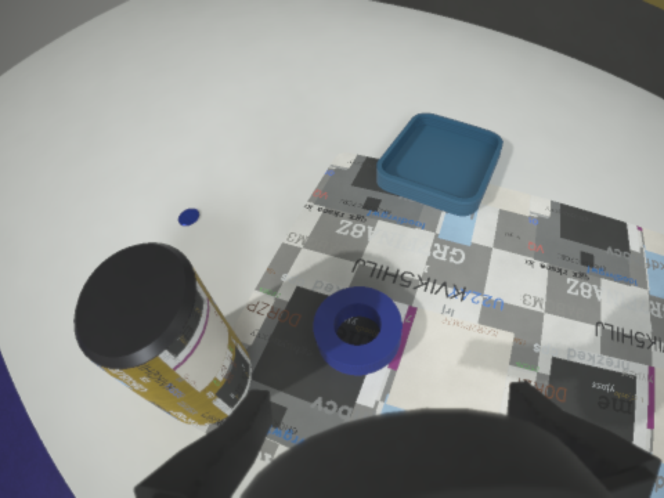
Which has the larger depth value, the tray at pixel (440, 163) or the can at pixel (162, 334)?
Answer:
tray
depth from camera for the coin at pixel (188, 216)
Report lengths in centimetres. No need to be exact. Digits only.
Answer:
36
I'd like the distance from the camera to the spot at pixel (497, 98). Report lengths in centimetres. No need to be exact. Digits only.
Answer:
46
